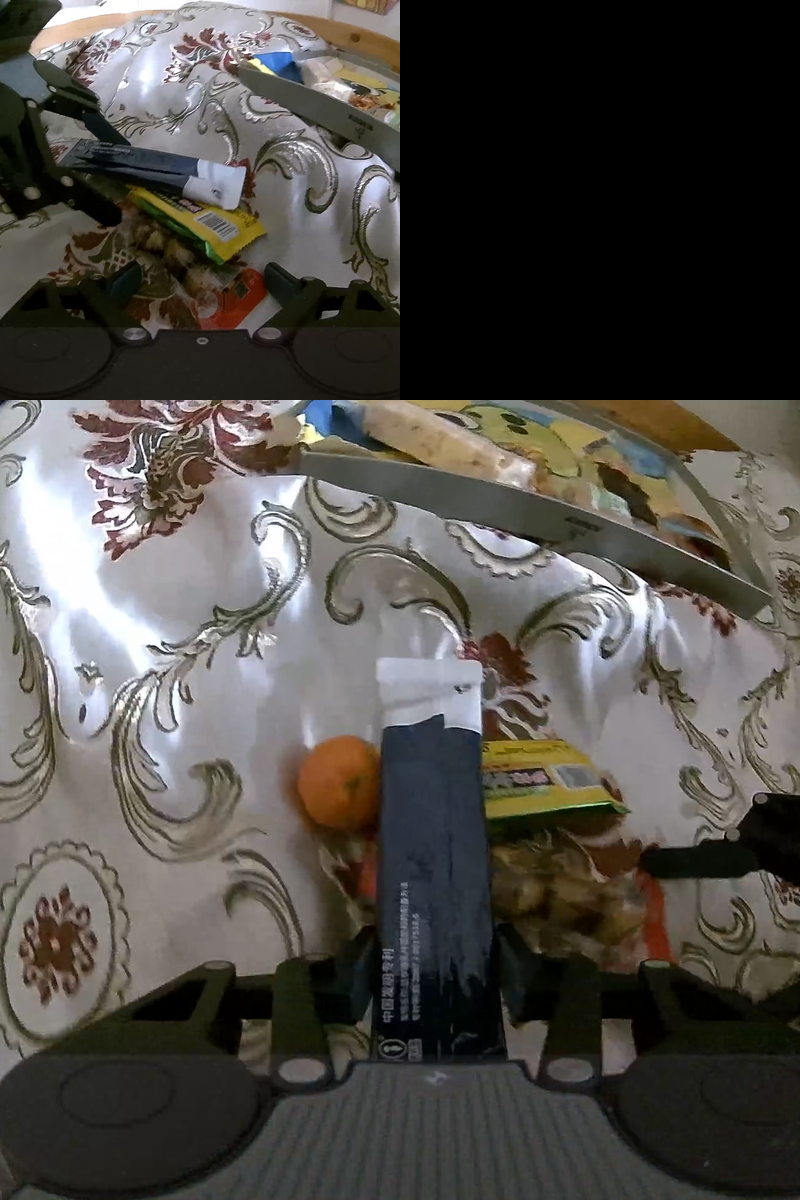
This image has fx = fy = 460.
Compute the depth of the yellow-green bar near column 548, row 782 in camera coordinates. Give it in centimetres. A rough figure will do. Format: JSON
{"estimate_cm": 20}
Find the depth of the flowered cloth near column 144, row 659. Give it in centimetres. A rough figure will do. Format: JSON
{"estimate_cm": 17}
What's the depth of the dark blue snack packet near column 434, row 868 in this frame? Give it in centimetres. A rough figure will do. Format: JSON
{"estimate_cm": 15}
need distance the flowered cloth near column 144, row 659 to the small orange fruit near column 339, row 782
Give it in centimetres. A rough figure will do. Format: JSON
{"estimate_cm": 11}
From where this photo was taken, how far away is the small orange fruit near column 339, row 782? Give it in centimetres. A rough figure will do. Format: JSON
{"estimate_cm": 17}
does the camera sit more than 50 cm from the grey tray near column 532, row 518
Format: JSON
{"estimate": false}
